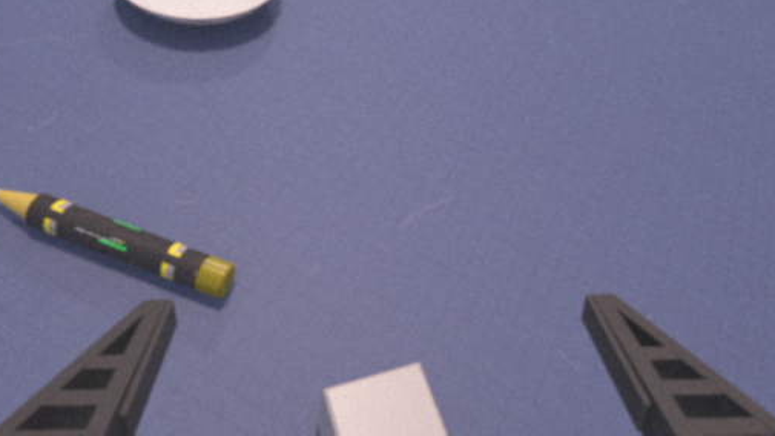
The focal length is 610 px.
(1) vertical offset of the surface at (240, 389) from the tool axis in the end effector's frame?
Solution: 12.3 centimetres down.
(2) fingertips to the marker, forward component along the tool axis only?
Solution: About 14.3 centimetres.
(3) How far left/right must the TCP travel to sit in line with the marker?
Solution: 11.8 centimetres left.
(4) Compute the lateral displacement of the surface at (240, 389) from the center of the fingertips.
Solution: 5.8 centimetres left.
